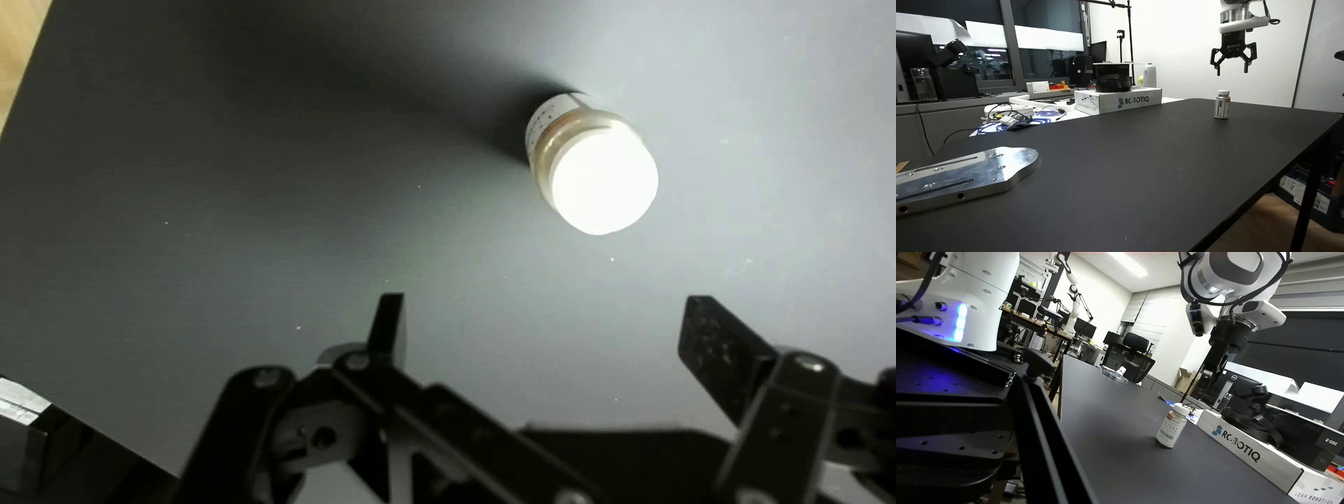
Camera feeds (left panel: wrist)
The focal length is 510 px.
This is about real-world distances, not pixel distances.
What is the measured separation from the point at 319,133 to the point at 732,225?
0.853ft

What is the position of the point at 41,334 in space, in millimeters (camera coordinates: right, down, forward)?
(-311, 61, 390)

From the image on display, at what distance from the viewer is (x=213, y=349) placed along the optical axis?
0.383m

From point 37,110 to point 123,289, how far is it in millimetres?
127

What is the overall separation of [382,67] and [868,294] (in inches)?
13.21

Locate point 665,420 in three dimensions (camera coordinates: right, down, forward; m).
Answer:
(0.158, 0.123, 0.381)

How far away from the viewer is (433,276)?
34.6 centimetres

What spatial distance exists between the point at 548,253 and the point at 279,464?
0.256 metres

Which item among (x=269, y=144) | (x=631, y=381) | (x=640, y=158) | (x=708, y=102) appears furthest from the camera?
(x=631, y=381)

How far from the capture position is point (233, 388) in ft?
0.340

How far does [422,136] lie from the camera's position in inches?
12.20

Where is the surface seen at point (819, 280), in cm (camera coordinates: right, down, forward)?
(23.6, 1.6, 32.8)

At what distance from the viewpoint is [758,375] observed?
12.2 centimetres

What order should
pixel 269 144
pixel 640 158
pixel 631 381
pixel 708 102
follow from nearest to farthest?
pixel 640 158
pixel 708 102
pixel 269 144
pixel 631 381

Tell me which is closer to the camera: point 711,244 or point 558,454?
point 558,454

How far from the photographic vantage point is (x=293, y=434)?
109 mm

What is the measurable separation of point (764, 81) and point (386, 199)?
22.7 centimetres

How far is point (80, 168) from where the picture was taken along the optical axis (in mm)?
334

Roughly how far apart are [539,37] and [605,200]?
0.126m

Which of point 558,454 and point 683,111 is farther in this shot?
point 683,111

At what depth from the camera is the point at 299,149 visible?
12.53 inches

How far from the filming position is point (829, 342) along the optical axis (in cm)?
34.6
